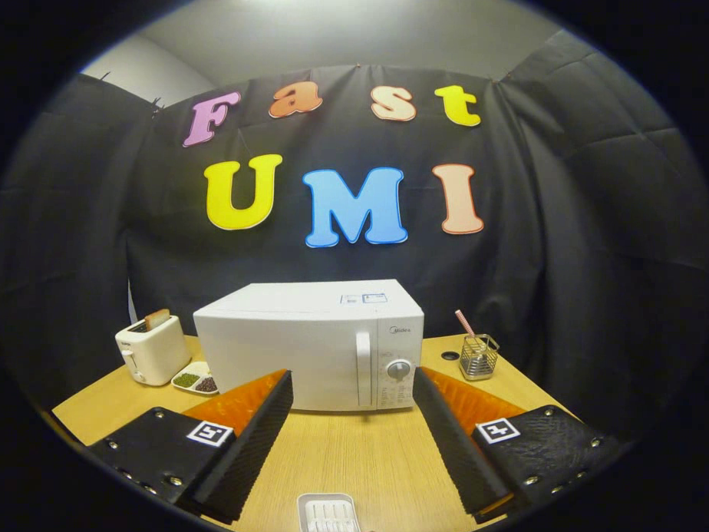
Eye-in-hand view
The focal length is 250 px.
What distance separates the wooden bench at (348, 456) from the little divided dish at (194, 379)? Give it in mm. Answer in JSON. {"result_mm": 455}
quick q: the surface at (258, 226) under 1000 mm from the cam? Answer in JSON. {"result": true}
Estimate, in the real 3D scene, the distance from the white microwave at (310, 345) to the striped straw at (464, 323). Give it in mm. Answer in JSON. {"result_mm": 373}
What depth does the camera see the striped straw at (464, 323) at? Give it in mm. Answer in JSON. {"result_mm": 541}
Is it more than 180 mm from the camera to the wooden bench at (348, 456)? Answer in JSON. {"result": true}
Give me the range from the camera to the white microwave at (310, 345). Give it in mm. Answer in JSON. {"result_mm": 366}
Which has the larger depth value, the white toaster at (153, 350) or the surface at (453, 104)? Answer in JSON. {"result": "surface at (453, 104)"}
